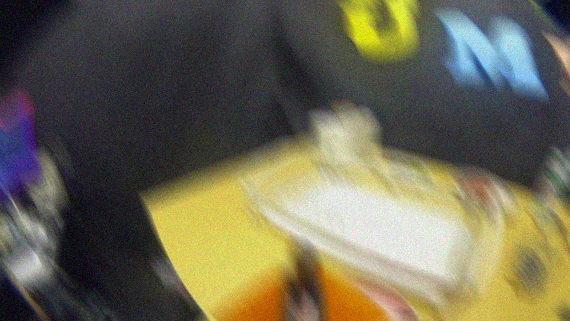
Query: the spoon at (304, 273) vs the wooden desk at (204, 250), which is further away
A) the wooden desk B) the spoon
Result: A
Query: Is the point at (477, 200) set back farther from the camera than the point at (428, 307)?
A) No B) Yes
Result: B
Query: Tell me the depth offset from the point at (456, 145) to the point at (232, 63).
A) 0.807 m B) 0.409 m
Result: B
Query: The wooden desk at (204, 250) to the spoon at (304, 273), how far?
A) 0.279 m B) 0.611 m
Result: A
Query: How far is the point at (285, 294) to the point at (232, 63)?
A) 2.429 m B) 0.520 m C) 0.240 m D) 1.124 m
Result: D
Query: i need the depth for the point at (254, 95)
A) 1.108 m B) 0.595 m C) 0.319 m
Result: A
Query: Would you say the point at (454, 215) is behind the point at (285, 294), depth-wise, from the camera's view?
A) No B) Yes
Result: B
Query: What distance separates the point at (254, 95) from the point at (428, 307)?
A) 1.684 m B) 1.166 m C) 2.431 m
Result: B
